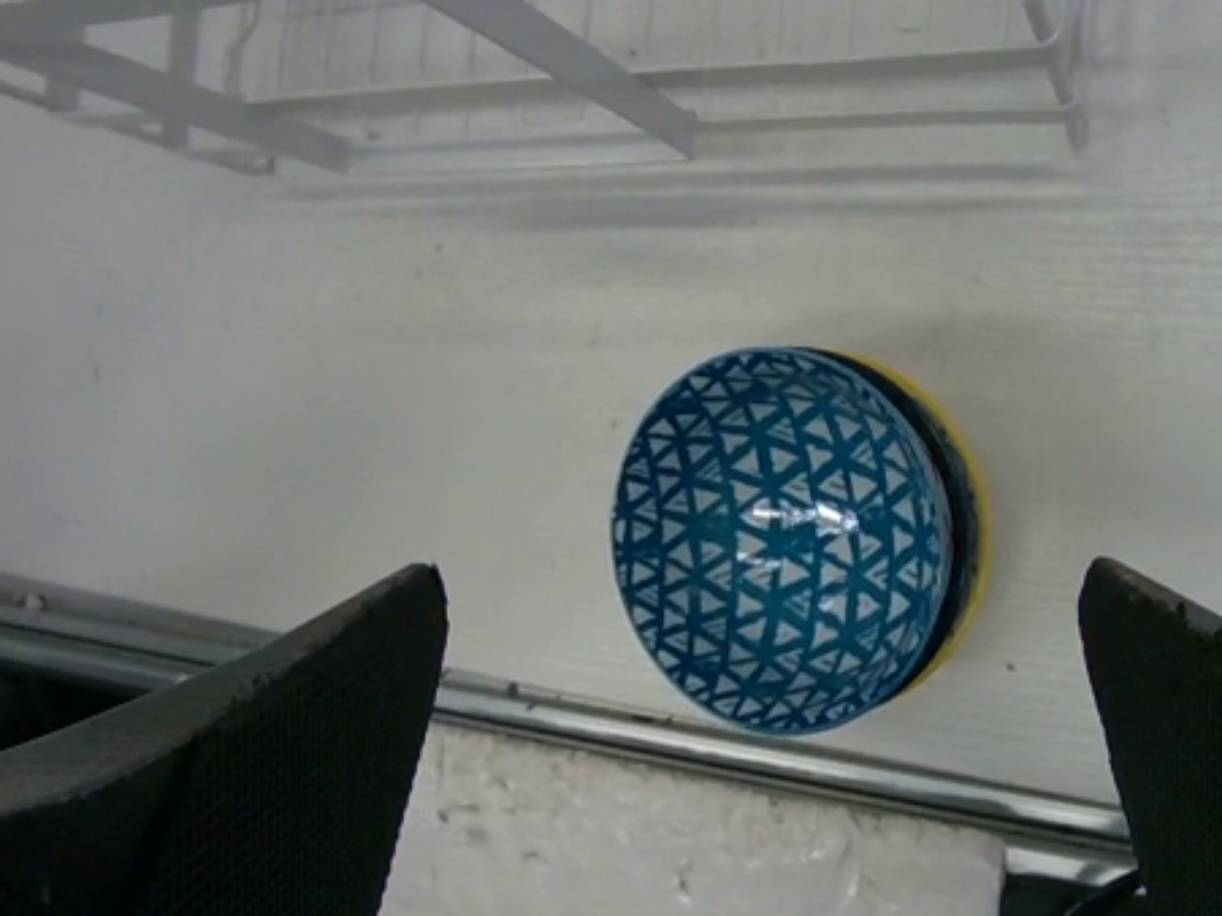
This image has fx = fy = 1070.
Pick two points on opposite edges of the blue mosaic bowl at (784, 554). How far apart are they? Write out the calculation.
Physical size ≈ 11.5 cm
Opposite edges: (783, 350), (783, 733)
Size in pixels = 733 - 350 = 383 px
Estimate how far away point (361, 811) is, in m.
0.12
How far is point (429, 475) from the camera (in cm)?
47.3
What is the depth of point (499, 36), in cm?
26.4
